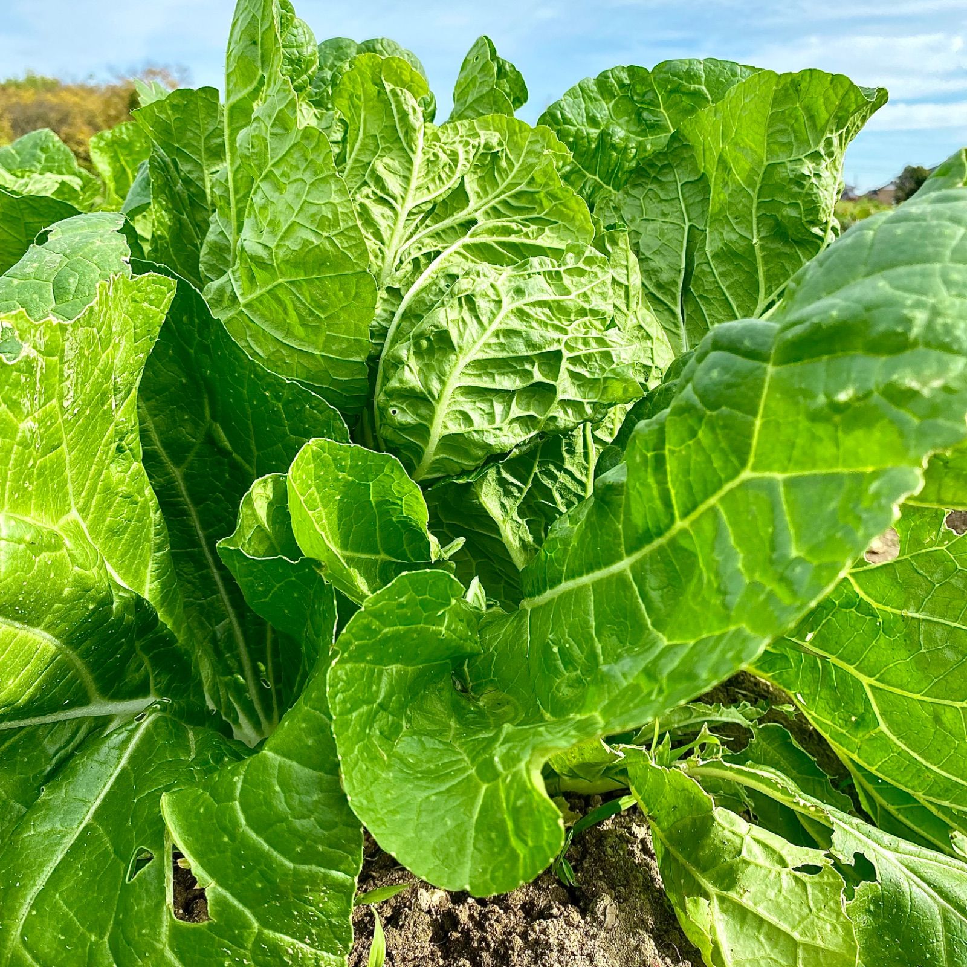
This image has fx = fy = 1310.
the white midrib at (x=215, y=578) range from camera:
65.0 centimeters
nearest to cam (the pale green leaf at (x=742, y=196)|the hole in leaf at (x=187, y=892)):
The hole in leaf
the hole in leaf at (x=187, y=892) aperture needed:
1.5 centimeters
